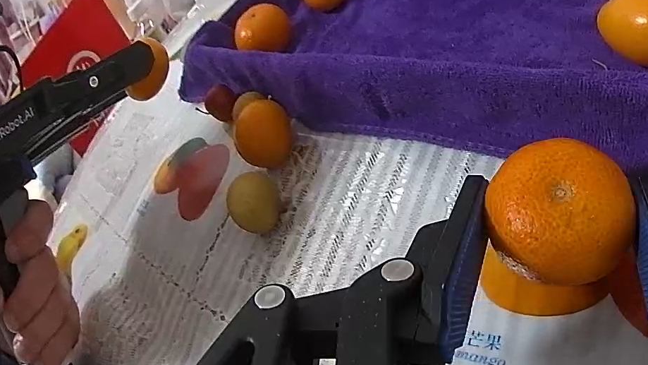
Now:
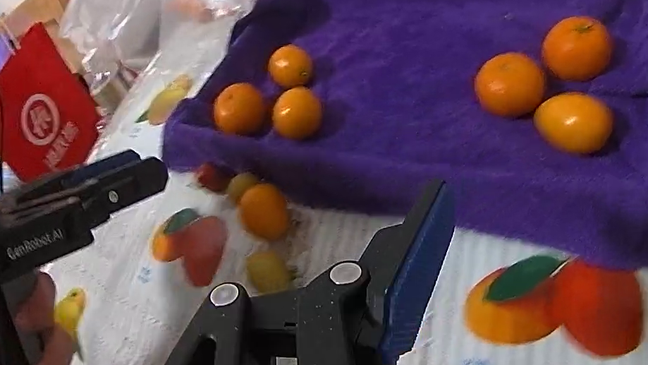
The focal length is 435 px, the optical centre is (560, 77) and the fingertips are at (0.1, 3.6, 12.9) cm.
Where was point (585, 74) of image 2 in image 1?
out of view
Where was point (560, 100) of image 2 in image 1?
out of view
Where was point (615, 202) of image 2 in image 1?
out of view
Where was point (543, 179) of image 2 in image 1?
[601, 75]
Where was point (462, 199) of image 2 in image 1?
[497, 107]
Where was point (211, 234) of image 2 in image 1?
[214, 164]
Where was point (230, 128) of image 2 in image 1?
[248, 47]
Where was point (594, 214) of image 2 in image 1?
out of view
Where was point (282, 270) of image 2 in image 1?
[273, 200]
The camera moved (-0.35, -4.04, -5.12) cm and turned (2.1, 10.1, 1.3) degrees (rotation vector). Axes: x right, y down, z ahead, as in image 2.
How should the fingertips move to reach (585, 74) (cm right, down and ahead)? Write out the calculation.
Match in image 1: out of view, so can't triangulate
Depth: about 26.7 cm
Right of the camera = (x - centre x) * depth / focal length = (585 - 560) * 26.7 / 435 = 1.5 cm
Down from the camera = (y - centre y) * depth / focal length = (74 - 77) * 26.7 / 435 = -0.2 cm
Offset = (right, down, depth) - fingertips = (1.5, -0.2, 26.7) - (0.1, 3.6, 12.9) = (1.4, -3.8, 13.8) cm
Between the fingers? no
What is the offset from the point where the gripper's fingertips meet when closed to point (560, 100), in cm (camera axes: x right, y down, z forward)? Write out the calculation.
Match in image 1: out of view, so can't triangulate
Depth: about 23.4 cm
Right of the camera = (x - centre x) * depth / focal length = (560 - 560) * 23.4 / 435 = 0.0 cm
Down from the camera = (y - centre y) * depth / focal length = (100 - 77) * 23.4 / 435 = 1.2 cm
Offset = (right, down, depth) - fingertips = (0.0, 1.2, 23.4) - (0.1, 3.6, 12.9) = (-0.1, -2.4, 10.5) cm
Between the fingers? no
